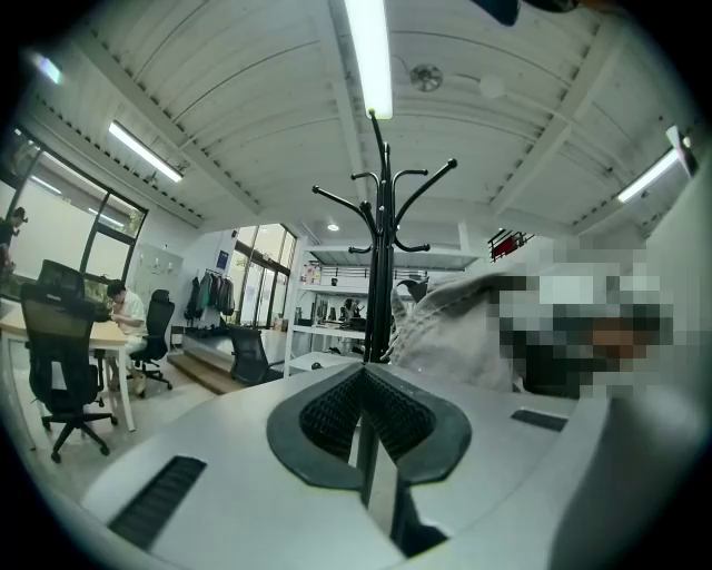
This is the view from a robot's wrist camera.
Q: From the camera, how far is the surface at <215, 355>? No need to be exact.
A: about 85 in
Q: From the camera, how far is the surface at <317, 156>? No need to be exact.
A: about 62 in
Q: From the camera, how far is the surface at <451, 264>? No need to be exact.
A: about 69 in
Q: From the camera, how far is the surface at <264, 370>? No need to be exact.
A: about 53 in
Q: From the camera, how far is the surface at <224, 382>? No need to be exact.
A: about 63 in
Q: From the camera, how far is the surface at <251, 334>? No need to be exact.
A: about 56 in
